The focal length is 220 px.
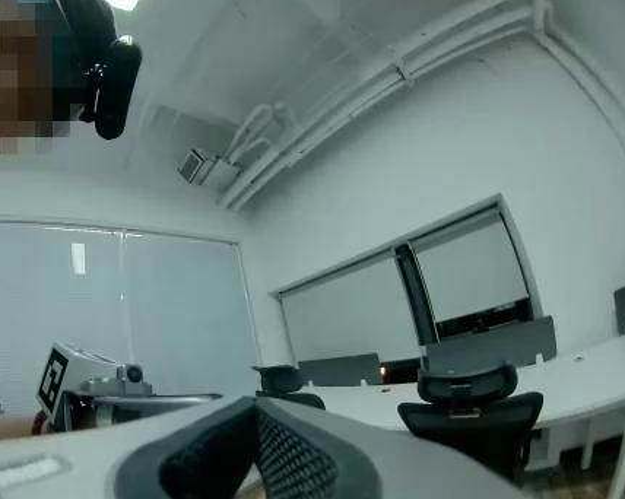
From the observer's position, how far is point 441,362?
1.286 metres

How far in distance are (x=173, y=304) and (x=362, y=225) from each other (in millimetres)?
1683

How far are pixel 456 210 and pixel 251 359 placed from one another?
6.767ft

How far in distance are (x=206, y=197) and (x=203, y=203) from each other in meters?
0.098

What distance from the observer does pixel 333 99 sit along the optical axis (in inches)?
64.67

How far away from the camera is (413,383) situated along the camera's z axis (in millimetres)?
1504

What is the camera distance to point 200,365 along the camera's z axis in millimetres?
1447

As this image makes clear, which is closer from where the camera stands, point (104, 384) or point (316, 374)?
point (104, 384)

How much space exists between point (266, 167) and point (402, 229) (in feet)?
4.502

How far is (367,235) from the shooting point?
1821 mm

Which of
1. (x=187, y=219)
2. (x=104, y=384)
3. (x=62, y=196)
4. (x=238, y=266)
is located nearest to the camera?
(x=104, y=384)

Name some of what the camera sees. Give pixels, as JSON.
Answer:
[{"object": "chair", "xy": [475, 419]}]

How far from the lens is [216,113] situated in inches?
89.12

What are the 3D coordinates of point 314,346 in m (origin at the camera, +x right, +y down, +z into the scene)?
(0.050, 0.963, 2.088)

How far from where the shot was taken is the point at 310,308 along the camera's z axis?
2185 mm

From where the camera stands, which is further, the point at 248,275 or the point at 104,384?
the point at 248,275

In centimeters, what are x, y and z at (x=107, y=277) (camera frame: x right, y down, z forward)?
(-147.8, 15.4, 115.8)

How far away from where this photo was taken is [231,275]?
2086 millimetres
